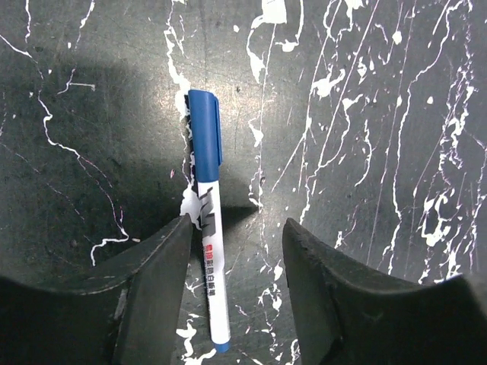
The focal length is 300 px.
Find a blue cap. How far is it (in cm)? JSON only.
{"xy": [203, 103], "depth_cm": 13.0}
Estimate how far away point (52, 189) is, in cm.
12.6
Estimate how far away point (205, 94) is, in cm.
12.9
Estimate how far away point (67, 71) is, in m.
0.119
